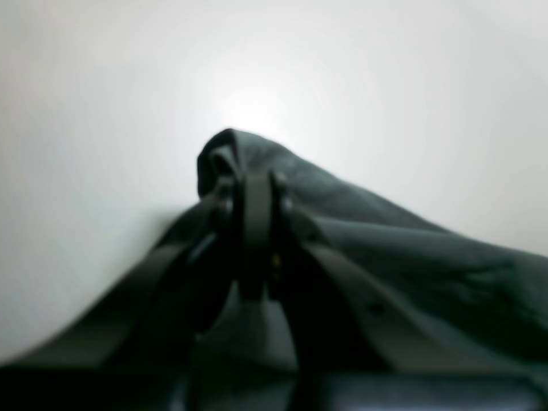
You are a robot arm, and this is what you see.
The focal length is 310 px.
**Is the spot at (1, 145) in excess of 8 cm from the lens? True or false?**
True

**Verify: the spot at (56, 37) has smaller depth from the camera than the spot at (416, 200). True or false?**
True

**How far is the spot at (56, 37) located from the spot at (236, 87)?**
11 cm

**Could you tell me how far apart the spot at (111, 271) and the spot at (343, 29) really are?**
24 cm

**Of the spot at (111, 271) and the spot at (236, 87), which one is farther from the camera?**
The spot at (236, 87)

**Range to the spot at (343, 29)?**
24 cm

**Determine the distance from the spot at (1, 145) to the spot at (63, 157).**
3 cm

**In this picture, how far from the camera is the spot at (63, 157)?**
17 cm

